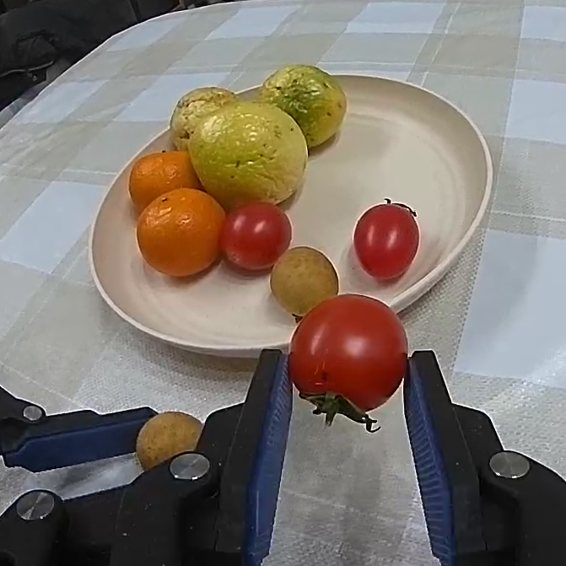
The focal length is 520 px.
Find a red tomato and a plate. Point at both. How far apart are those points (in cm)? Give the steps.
Red tomato: at (347, 353), depth ~ 11.8 cm
Plate: at (412, 148), depth ~ 27.8 cm
Difference across the image ~ 8.5 cm
Depth difference = 27.8 - 11.8 = 16.0 cm
Straight-line distance = sqrt(difference across the image**2 + depth difference**2) = sqrt(8.5**2 + 16.0**2) = 18.1 cm
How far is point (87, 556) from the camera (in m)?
0.06
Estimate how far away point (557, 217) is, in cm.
23.4
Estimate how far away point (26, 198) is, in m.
0.33
